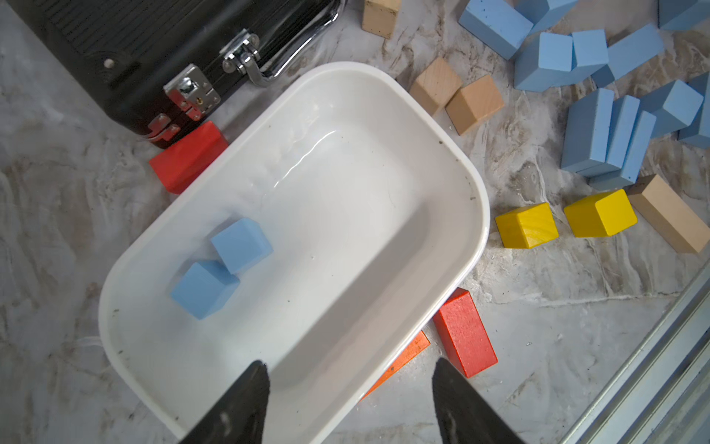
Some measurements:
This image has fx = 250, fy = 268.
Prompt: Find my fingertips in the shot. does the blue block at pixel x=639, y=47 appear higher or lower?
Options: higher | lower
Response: higher

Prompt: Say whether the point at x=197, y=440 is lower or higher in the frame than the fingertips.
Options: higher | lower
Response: lower

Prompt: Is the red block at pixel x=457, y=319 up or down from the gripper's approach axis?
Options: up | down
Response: down

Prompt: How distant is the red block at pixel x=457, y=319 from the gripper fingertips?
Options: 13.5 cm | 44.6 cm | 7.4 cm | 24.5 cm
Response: 13.5 cm

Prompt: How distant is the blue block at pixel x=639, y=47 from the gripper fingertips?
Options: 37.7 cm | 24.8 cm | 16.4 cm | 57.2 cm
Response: 37.7 cm

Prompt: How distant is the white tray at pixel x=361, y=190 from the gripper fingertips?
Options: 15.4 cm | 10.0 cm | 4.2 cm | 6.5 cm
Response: 15.4 cm

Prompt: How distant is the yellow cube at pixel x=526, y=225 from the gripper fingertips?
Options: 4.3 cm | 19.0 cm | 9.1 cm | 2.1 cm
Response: 19.0 cm

